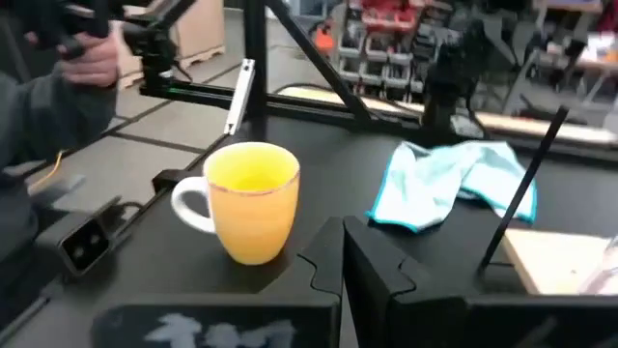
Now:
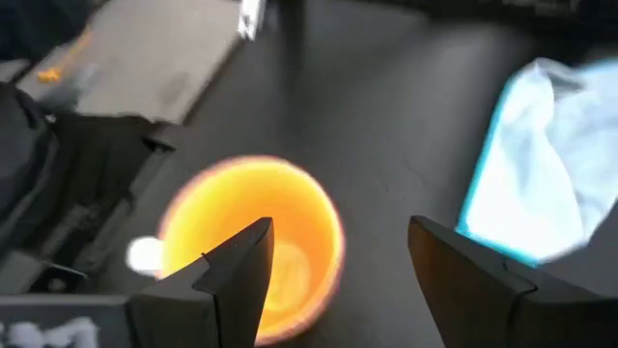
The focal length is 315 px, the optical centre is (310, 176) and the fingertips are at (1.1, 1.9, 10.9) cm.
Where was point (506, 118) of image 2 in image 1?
[392, 168]
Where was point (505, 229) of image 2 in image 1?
[397, 214]
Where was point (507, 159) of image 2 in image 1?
[395, 185]
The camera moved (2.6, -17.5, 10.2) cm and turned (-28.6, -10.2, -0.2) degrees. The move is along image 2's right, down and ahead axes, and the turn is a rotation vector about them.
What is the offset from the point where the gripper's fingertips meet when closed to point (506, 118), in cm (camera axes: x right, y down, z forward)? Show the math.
Match in image 1: (392, 168)
Lens distortion: small
With the camera's turn undone = (392, 168) rotated by (28.6, 10.2, 0.2) degrees = (476, -14)
Parallax in y = -14 - 118 = -132 px
Pixels from centre = -14 - 176 = -190 px
Depth = (focal length * move down - pixels from centre * move ahead) / parallax = (315 * (-17.5) - (-190) * 10.2) / (-132) = (-5512.5 - (-1938)) / (-132) = -3574.5 / (-132) = 27.1 cm
Right of the camera: about 17.1 cm
Down from the camera: about -5.0 cm
From the fingertips = (right, down, depth) - fingertips = (17.1, -5.0, 27.1) - (1.1, 1.9, 10.9) = (16.0, -6.9, 16.2) cm
Between the fingers? no
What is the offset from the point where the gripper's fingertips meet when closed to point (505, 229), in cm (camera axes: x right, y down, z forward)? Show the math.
Match in image 1: (397, 214)
Lens distortion: small
With the camera's turn undone = (397, 214) rotated by (28.6, 10.2, 0.2) degrees = (471, 47)
Parallax in y = 47 - 229 = -182 px
Pixels from centre = 47 - 176 = -129 px
Depth = (focal length * move down - pixels from centre * move ahead) / parallax = (315 * (-17.5) - (-129) * 10.2) / (-182) = (-5512.5 - (-1315.8)) / (-182) = -4196.7 / (-182) = 23.1 cm
Right of the camera: about 14.5 cm
Down from the camera: about 3.9 cm
From the fingertips = (right, down, depth) - fingertips = (14.5, 3.9, 23.1) - (1.1, 1.9, 10.9) = (13.4, 2.0, 12.2) cm
Between the fingers? no
